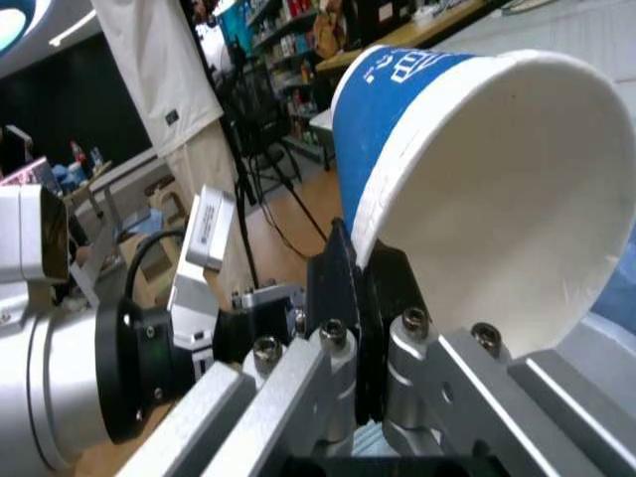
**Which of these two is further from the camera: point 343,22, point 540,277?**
point 343,22

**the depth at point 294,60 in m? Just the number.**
3.18

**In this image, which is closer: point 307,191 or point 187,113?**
point 187,113

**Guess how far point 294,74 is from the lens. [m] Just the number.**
3.32

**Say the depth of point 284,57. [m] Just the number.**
3.29

